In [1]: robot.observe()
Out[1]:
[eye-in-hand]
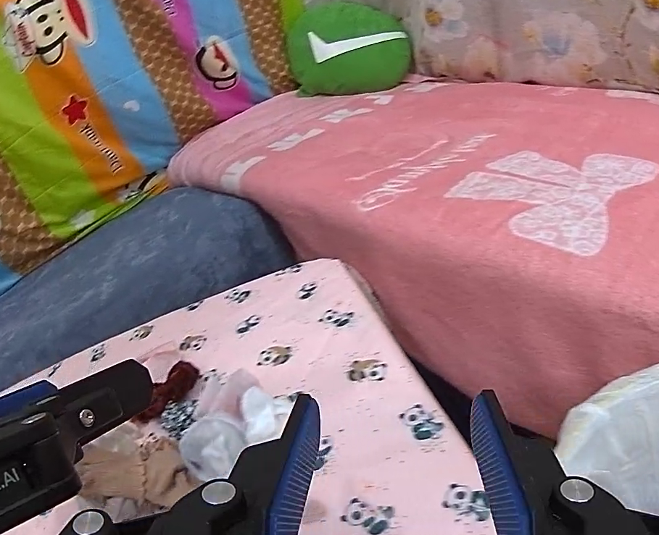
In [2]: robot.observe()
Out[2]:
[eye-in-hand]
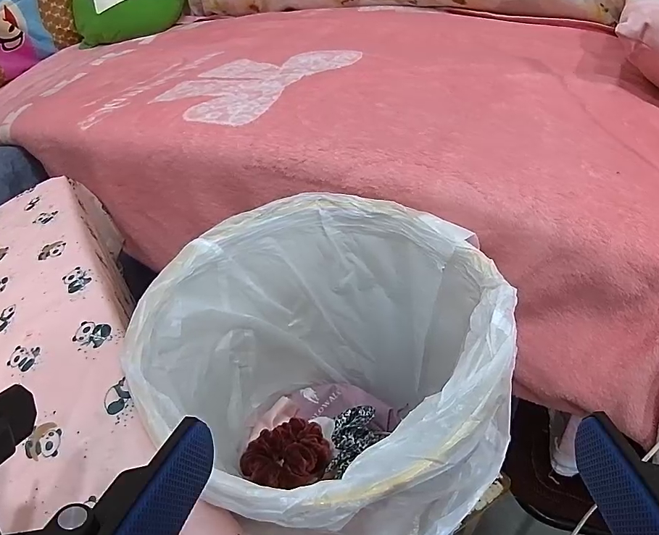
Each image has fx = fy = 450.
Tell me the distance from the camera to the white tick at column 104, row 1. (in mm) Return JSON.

{"answer_mm": 988}

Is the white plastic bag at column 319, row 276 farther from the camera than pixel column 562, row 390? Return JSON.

{"answer": true}

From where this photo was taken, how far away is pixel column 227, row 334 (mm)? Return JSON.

{"answer_mm": 366}

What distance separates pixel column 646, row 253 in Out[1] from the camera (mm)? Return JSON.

{"answer_mm": 350}

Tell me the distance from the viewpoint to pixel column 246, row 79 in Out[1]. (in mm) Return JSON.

{"answer_mm": 1121}

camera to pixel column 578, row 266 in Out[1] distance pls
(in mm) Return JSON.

{"answer_mm": 364}

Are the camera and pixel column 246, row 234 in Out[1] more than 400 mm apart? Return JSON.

{"answer": true}

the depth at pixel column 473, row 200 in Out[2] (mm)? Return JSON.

{"answer_mm": 319}

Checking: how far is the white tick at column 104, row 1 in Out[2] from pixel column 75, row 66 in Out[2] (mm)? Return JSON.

{"answer_mm": 280}

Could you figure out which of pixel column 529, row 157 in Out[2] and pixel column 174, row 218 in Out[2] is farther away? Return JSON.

{"answer": "pixel column 174, row 218 in Out[2]"}

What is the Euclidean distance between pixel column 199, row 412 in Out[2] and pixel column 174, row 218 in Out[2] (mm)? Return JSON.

{"answer_mm": 261}

